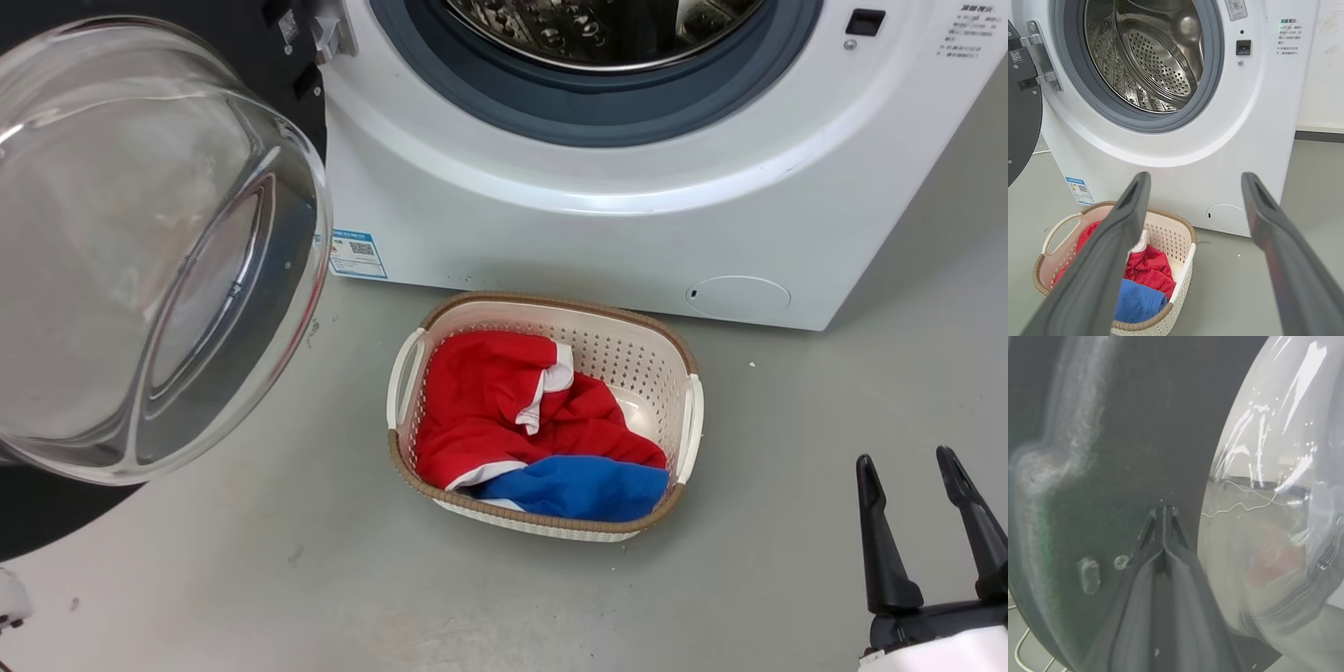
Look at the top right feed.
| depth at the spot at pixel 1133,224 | 3.4 in |
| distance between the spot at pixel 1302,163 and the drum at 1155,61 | 26.1 in |
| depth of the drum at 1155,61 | 30.8 in |
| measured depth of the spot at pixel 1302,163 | 33.9 in |
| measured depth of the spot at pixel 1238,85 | 15.4 in |
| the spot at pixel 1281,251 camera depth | 2.8 in |
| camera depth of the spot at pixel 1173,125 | 19.0 in |
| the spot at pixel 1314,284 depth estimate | 2.3 in |
